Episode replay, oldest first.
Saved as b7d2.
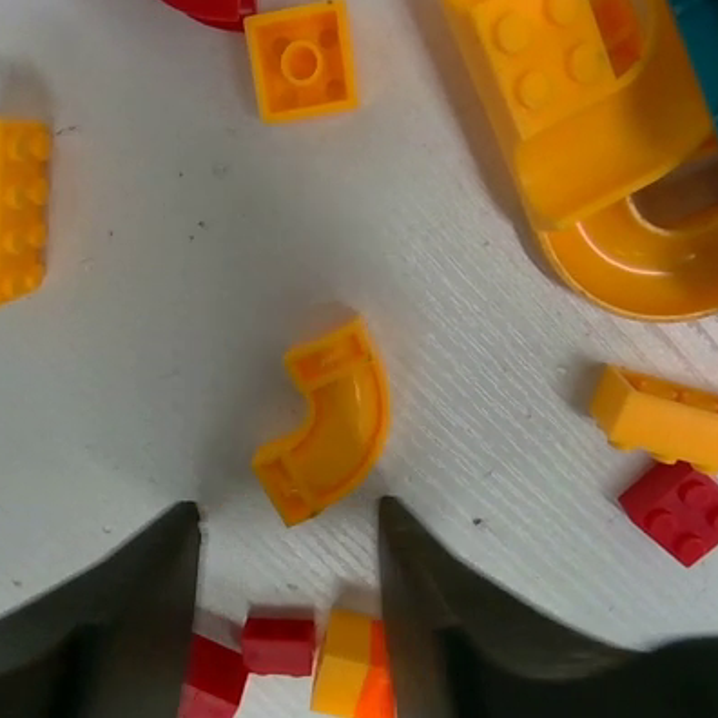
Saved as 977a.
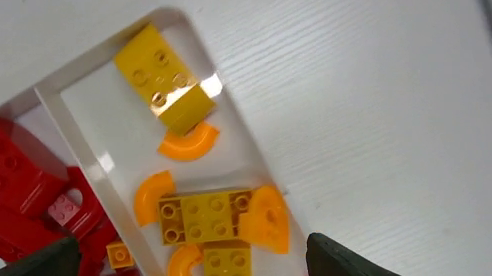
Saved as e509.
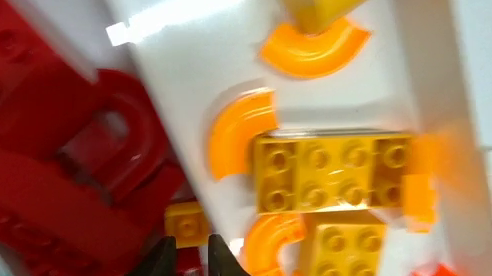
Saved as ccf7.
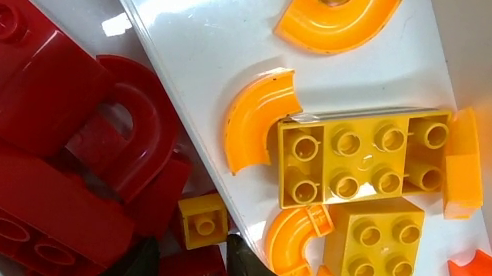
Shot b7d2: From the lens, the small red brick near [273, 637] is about 15.9 centimeters away.
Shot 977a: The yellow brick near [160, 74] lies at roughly 22.4 centimeters from the camera.
